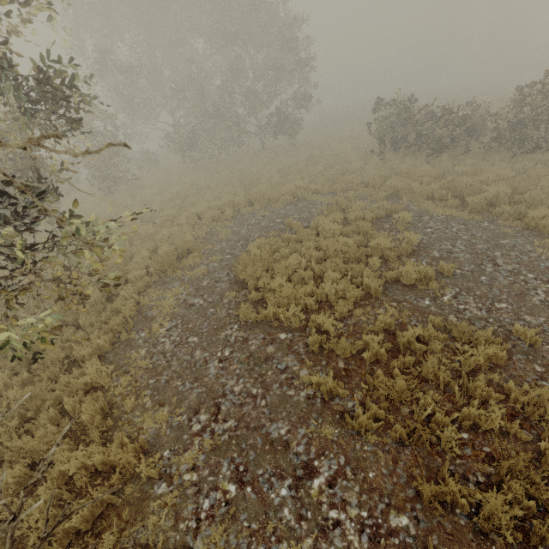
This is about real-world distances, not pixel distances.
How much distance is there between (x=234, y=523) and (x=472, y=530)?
9.45 feet

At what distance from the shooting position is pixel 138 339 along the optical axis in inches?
273

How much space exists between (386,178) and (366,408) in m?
12.9

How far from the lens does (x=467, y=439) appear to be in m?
4.01

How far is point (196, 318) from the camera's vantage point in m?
7.28

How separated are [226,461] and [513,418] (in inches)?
174

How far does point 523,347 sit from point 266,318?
5.11 meters

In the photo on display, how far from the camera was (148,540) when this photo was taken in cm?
348

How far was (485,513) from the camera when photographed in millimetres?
3195

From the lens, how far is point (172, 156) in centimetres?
3409

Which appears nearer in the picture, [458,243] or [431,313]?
[431,313]

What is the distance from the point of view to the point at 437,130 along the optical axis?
1491 cm

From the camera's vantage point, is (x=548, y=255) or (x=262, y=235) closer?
(x=548, y=255)

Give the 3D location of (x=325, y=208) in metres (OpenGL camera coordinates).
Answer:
(2.28, 2.97, -12.26)

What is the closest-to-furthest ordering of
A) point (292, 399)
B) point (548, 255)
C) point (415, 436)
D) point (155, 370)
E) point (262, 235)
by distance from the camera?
point (415, 436) < point (292, 399) < point (155, 370) < point (548, 255) < point (262, 235)

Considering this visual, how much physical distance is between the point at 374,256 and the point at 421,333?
3.52 meters

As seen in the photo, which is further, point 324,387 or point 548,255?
point 548,255

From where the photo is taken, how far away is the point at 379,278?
757 centimetres

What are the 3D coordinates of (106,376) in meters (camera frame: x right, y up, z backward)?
(-3.58, -2.17, -5.87)

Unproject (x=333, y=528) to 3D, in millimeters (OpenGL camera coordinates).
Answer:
(731, -3163, -3414)

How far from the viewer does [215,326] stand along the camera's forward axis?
6902 mm

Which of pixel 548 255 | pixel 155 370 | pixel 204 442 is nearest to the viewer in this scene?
pixel 204 442

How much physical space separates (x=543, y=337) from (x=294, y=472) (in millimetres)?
5286
